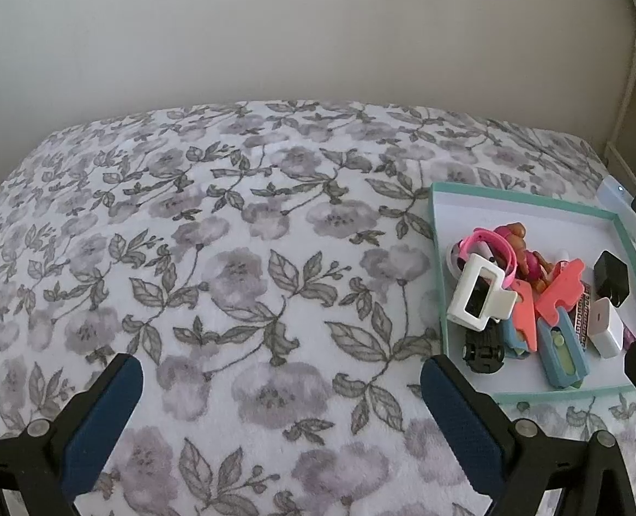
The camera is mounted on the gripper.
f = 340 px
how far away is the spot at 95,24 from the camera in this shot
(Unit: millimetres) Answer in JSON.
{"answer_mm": 466}
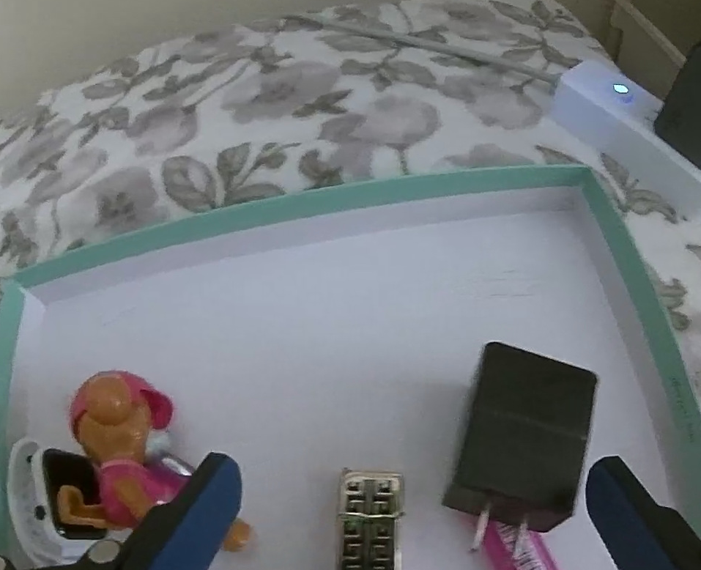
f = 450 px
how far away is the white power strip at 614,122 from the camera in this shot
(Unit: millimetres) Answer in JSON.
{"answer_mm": 207}
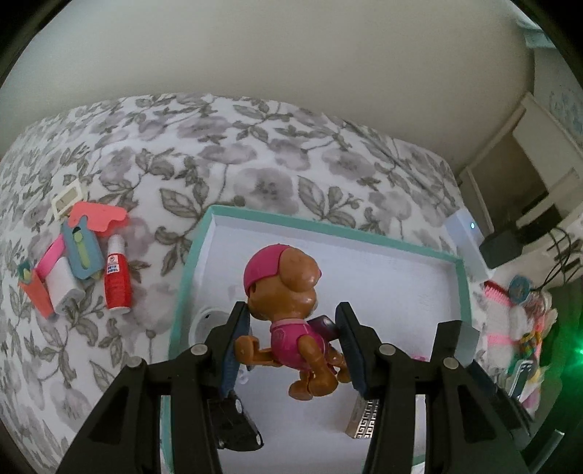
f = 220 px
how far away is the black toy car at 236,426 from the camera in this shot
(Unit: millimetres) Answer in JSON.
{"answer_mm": 116}
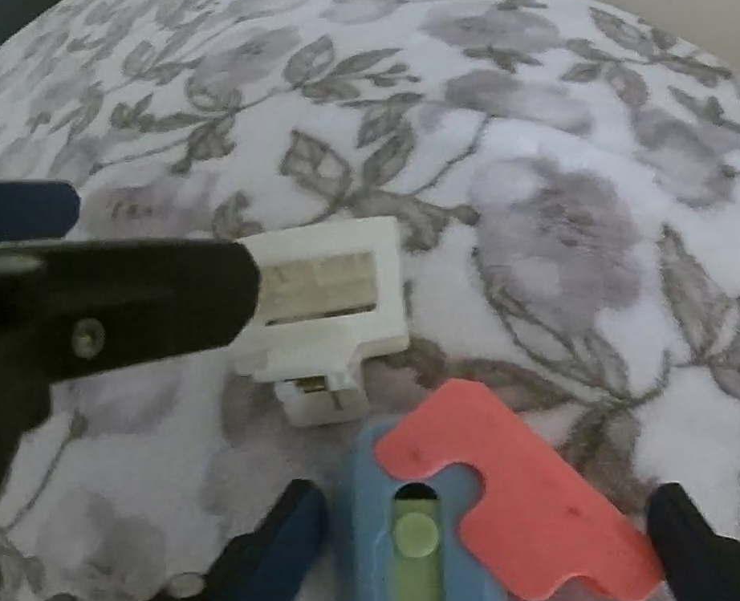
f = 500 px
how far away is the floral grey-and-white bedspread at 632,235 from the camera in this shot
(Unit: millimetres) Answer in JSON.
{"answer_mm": 152}
